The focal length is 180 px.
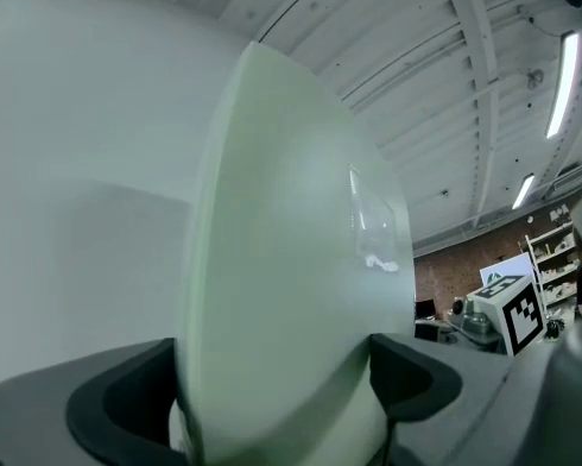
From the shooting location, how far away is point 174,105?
205 millimetres

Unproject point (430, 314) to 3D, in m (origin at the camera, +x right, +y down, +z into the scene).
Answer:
(3.654, 1.990, 3.722)

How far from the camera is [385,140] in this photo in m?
1.815

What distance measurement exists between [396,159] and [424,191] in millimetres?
1074

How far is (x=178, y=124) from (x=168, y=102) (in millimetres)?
46

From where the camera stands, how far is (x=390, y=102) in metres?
1.405

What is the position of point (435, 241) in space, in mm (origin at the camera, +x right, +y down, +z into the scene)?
(3992, 151, 4271)

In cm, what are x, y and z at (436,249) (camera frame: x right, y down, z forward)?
(404.3, 34.5, 425.9)

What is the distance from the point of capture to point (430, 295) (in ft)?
13.619

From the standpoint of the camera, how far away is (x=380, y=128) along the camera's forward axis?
66.19 inches

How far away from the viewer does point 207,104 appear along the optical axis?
25.6cm

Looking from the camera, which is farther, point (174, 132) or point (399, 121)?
point (399, 121)

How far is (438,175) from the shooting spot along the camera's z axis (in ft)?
7.313

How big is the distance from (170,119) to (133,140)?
62 millimetres

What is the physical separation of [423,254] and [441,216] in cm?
159.9

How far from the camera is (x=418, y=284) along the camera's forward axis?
447.8cm

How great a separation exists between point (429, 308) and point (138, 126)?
5642mm

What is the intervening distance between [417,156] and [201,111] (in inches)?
101.35

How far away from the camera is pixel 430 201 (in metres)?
2.869
